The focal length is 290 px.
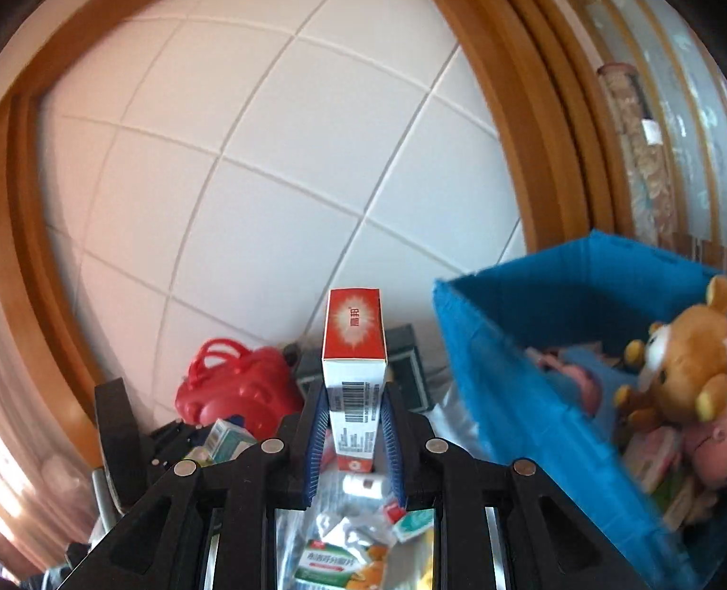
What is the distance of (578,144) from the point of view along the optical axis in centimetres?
60.3

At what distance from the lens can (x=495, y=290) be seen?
1.679ft

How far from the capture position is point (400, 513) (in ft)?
1.169

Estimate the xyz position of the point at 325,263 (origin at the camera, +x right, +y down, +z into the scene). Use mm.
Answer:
(-99, -83, 757)

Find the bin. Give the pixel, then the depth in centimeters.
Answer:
(526, 369), 22.1 centimeters

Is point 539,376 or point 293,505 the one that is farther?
point 539,376

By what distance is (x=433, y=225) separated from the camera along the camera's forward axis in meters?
0.763

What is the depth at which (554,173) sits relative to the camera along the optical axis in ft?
2.093

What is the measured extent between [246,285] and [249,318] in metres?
0.094

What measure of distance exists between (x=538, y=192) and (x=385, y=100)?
18.62 inches

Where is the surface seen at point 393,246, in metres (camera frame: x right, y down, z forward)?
(0.078, -0.129, 0.766)

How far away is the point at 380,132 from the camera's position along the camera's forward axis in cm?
68.2

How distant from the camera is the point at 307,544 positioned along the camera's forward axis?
0.349 metres

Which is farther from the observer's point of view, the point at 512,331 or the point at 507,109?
the point at 507,109

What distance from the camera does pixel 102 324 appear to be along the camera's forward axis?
2.302 feet

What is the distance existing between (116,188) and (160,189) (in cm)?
18.1

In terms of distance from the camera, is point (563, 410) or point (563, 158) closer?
point (563, 410)

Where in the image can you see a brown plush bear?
(683,363)

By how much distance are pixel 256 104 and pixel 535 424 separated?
2.798 feet
